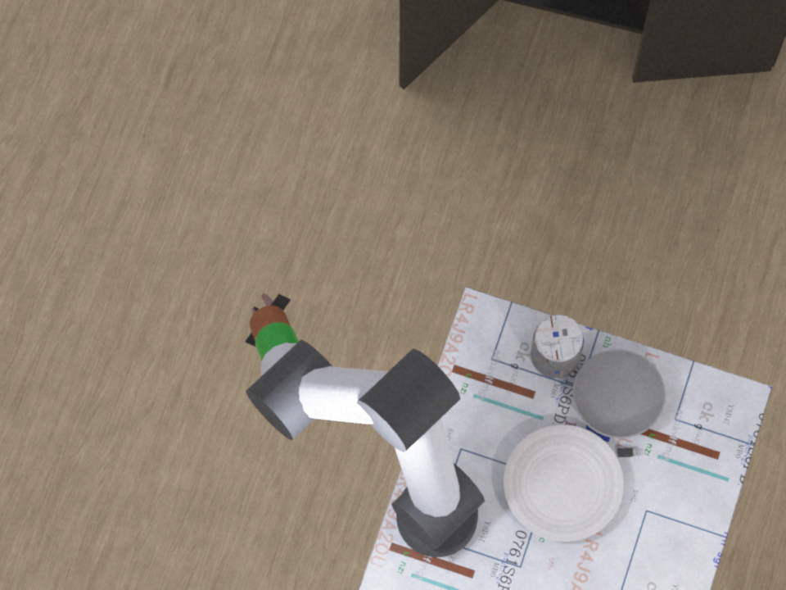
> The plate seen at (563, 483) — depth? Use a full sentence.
The distance from the camera to the plate seen at (563, 483) comes out to 12.6 feet.
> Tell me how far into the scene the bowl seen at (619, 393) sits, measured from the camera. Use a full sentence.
Looking through the camera, the bowl seen at (619, 393) is about 12.8 feet away.
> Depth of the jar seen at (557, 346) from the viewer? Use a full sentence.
The jar seen at (557, 346) lies at roughly 12.5 feet from the camera.
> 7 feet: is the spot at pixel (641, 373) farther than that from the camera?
yep
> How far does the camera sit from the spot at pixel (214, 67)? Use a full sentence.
The range from the camera to the spot at pixel (214, 67) is 15.8 feet.
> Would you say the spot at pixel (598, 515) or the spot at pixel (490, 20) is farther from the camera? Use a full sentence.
For the spot at pixel (598, 515) versus the spot at pixel (490, 20), the deeper object is the spot at pixel (490, 20).
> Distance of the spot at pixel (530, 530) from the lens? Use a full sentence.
Seen from the camera, the spot at pixel (530, 530) lies at a depth of 12.4 feet.
